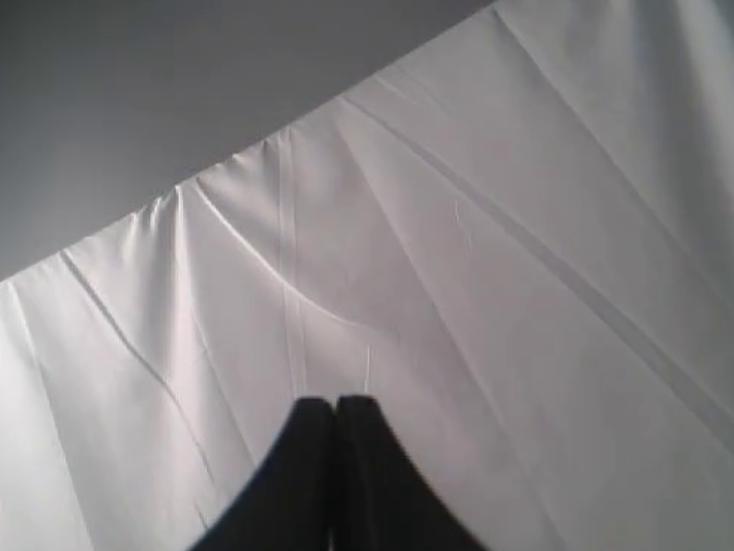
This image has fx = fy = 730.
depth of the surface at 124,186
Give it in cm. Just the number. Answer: 108.7
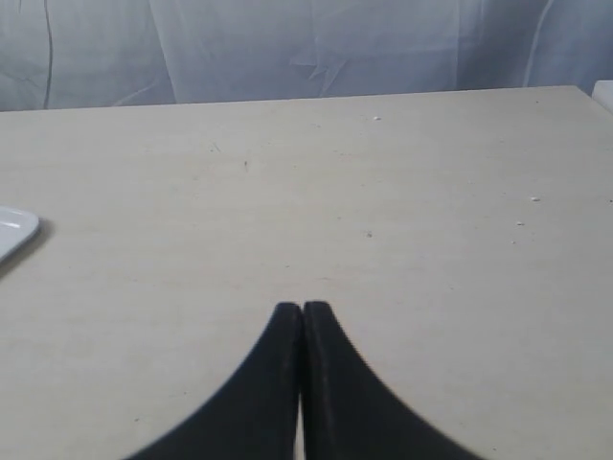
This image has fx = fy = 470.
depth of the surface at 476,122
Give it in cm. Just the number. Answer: 59.2
